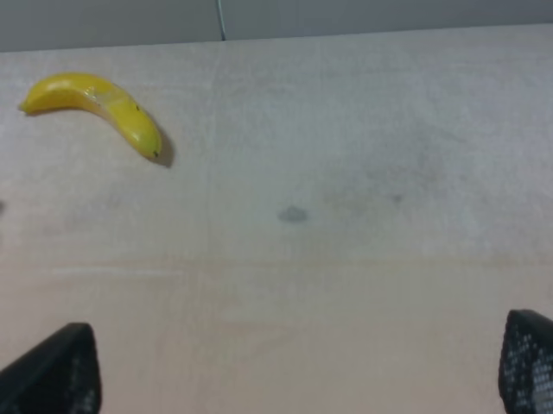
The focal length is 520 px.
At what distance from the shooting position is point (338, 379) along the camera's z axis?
0.354 meters

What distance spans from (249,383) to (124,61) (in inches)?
16.34

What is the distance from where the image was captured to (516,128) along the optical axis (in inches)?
20.07

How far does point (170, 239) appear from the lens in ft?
1.452

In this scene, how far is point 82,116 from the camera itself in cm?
54.7

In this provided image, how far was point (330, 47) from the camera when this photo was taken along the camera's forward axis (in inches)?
24.38

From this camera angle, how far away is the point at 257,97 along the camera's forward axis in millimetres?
565

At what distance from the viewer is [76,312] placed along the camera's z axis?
0.402 metres

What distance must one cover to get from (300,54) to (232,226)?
0.266 meters

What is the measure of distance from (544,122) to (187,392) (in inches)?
16.34

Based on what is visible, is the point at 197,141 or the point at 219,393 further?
the point at 197,141

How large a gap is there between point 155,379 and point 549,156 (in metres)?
0.391

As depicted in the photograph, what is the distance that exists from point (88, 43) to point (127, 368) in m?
0.398

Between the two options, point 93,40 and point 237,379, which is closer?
point 237,379

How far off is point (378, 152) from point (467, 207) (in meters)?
0.100

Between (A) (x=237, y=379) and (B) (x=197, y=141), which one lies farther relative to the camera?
(B) (x=197, y=141)

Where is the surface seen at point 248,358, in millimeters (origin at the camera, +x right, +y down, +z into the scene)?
(-18, 104, 367)

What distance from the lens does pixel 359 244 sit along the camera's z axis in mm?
429

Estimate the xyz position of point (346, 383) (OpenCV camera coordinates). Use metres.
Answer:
(0.049, 0.116, 0.352)

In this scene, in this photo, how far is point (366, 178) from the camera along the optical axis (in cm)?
47.8

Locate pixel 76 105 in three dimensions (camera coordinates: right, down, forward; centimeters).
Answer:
(-19.7, -10.5, 52.4)
